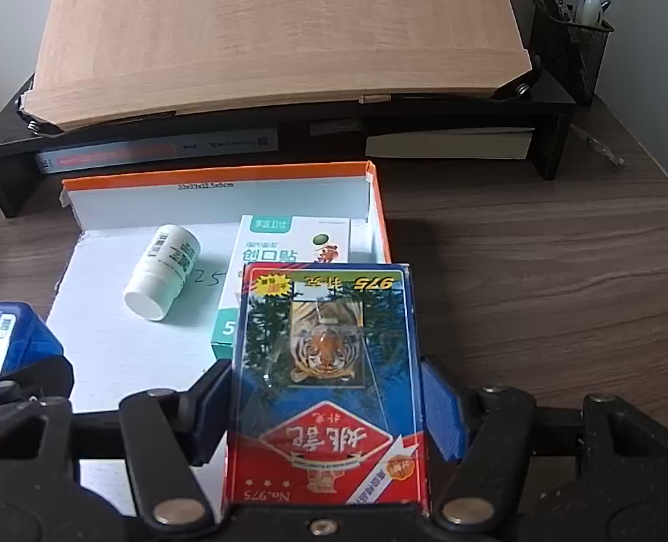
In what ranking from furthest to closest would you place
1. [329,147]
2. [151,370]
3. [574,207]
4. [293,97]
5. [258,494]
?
[329,147] → [574,207] → [293,97] → [151,370] → [258,494]

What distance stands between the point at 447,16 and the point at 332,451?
1.081 ft

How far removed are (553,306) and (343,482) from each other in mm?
231

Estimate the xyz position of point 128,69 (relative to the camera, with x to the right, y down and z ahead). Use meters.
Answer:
(-0.151, -0.147, 0.320)

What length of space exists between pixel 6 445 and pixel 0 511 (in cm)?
2.6

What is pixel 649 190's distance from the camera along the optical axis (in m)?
0.38

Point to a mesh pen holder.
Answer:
[570,42]

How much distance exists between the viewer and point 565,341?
28.0 cm

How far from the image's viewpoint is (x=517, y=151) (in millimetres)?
394

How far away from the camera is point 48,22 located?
0.33m

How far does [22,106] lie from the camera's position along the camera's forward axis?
0.30m

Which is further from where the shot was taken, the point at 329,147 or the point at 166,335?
the point at 329,147

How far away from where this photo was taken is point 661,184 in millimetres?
383

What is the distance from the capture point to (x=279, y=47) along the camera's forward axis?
12.76 inches

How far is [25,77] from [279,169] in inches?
15.87

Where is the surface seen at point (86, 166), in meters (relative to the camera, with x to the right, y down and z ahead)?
(-0.225, -0.094, 0.404)

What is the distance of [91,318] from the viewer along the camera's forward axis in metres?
0.29

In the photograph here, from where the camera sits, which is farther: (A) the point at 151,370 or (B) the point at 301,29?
(B) the point at 301,29
